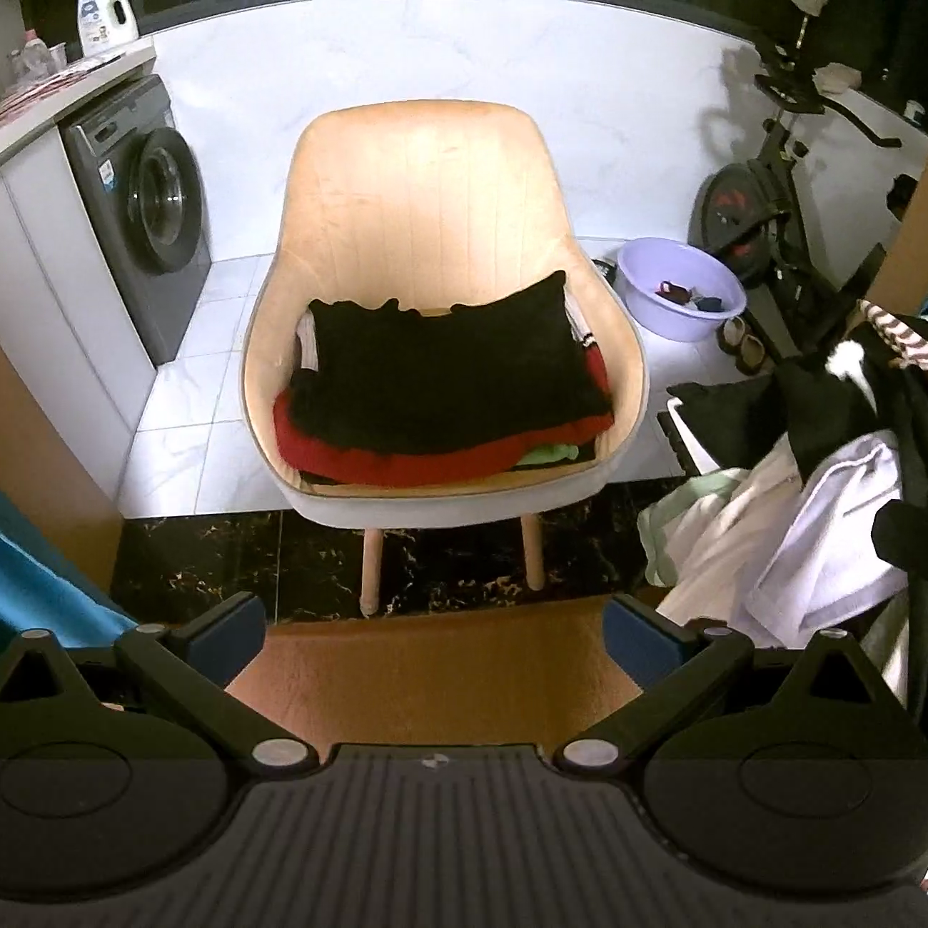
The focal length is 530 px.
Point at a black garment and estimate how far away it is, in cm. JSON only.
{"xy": [400, 381], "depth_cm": 69.2}
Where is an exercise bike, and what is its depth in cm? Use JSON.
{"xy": [752, 227], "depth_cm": 148.3}
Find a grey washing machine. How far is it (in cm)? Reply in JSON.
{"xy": [134, 168], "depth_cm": 113.3}
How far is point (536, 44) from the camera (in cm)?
131.5
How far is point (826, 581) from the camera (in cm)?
41.3
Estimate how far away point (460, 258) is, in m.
0.827
